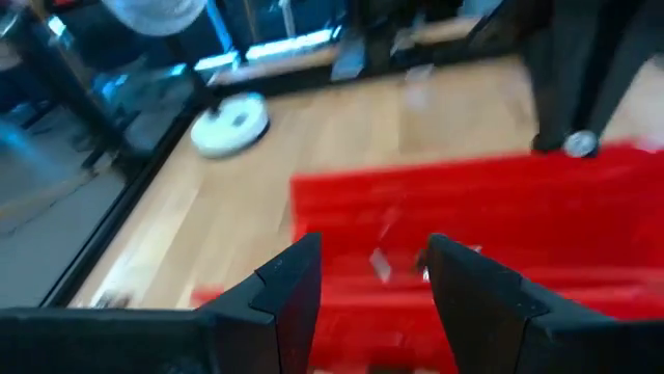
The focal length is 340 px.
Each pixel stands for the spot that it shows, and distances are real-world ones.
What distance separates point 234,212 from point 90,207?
88.57 inches

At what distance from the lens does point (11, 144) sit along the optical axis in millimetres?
3256

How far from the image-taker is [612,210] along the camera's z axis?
0.253 metres

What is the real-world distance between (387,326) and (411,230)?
11.0cm

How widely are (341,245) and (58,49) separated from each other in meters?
2.232

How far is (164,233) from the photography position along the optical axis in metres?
0.426

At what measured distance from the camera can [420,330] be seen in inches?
7.78

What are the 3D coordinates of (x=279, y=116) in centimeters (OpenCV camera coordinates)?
(-9.2, -12.2, 56.1)

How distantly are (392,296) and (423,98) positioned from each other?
0.383m

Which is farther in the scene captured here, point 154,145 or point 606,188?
point 154,145

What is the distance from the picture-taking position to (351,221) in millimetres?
297

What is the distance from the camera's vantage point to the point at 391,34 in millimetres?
553

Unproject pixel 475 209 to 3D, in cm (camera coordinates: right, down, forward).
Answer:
(11.3, 1.5, 26.9)

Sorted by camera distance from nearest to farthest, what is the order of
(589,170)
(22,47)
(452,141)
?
(589,170) < (452,141) < (22,47)

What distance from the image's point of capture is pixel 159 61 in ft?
10.809

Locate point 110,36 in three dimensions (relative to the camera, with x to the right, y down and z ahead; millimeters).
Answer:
(-2011, -1374, 2980)

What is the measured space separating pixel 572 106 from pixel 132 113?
12.079ft

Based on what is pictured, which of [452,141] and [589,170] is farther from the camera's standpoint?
[452,141]

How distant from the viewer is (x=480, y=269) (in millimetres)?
77

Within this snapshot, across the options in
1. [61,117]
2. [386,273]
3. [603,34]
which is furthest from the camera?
[61,117]

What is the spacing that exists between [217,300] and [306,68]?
632 millimetres

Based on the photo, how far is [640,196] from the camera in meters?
0.243

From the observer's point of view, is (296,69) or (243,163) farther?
(296,69)
